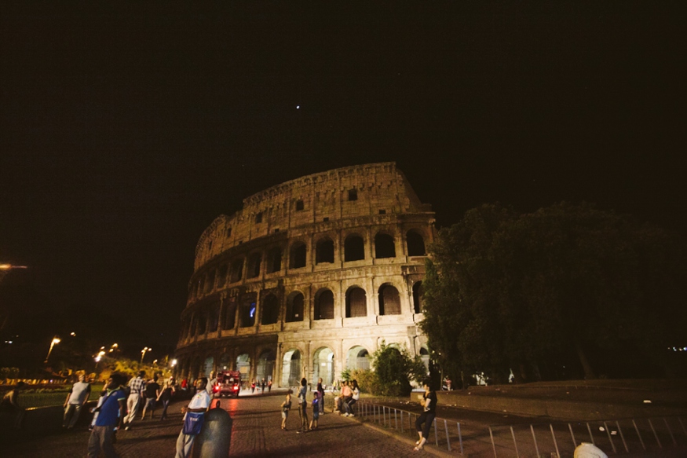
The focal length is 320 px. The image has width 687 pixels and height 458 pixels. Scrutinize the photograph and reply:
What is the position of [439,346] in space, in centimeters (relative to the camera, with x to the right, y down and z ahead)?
(489, 597, 1612)

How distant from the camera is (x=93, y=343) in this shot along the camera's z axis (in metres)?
45.7

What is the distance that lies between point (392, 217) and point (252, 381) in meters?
17.7

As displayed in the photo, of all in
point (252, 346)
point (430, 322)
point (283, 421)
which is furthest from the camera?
point (252, 346)

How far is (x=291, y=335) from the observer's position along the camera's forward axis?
25688 millimetres

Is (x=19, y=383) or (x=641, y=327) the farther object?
(x=641, y=327)

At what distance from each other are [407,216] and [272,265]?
13711 millimetres

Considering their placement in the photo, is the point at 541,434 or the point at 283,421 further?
the point at 283,421

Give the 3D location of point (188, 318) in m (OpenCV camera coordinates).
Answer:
(-18.72, 10.78, 38.06)

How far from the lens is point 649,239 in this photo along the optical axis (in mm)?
12305

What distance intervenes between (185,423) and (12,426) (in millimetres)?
7017

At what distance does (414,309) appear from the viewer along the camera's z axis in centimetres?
2466

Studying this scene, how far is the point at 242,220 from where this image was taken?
116ft

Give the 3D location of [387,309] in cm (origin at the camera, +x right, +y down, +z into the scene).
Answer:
(361, 658, 2597)

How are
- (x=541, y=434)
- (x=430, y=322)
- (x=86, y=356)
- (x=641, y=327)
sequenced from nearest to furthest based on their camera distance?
(x=541, y=434) → (x=641, y=327) → (x=430, y=322) → (x=86, y=356)

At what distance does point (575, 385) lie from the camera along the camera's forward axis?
11078 millimetres

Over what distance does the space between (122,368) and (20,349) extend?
16968 millimetres

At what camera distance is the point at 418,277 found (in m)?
24.9

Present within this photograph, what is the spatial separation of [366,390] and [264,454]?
14.5 meters

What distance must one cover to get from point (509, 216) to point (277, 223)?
21973 mm

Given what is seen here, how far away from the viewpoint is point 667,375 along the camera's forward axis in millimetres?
11805

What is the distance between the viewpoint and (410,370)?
18.9m

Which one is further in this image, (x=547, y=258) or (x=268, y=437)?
(x=547, y=258)
